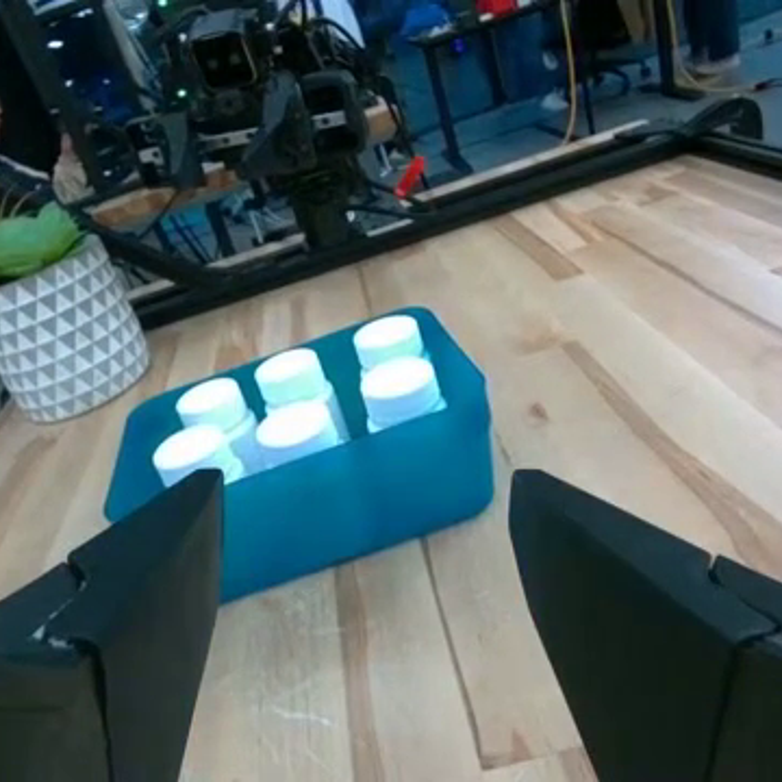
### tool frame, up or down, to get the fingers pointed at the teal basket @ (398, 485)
Down

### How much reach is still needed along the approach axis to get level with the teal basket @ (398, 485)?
~17.9 cm

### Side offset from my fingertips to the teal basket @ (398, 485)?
Right 2.5 cm

